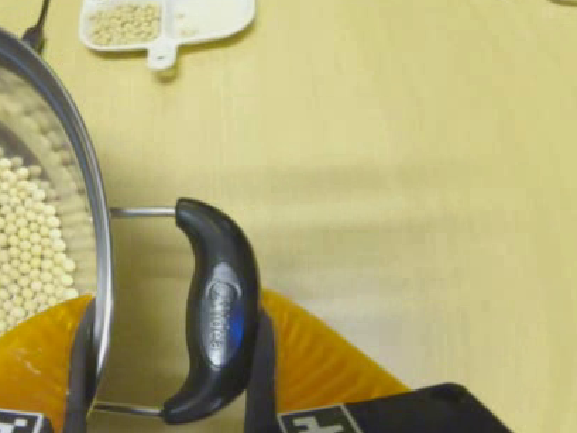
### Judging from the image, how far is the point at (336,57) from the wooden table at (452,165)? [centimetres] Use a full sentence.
The direct distance between the point at (336,57) and the wooden table at (452,165) works out to 13.4 cm.

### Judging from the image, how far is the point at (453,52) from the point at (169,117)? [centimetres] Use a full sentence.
The direct distance between the point at (453,52) and the point at (169,117) works out to 24.4 cm.

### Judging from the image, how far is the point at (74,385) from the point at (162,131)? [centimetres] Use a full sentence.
The direct distance between the point at (74,385) and the point at (162,131) works out to 25.6 cm.

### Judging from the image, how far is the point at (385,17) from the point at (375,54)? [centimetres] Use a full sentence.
The direct distance between the point at (385,17) and the point at (375,54) works out to 5.1 cm.

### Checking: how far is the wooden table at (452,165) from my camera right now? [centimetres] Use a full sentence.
Judging by eye, the wooden table at (452,165) is 30.9 cm from the camera.

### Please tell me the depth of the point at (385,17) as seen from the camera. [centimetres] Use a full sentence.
The picture puts the point at (385,17) at a depth of 35.9 cm.

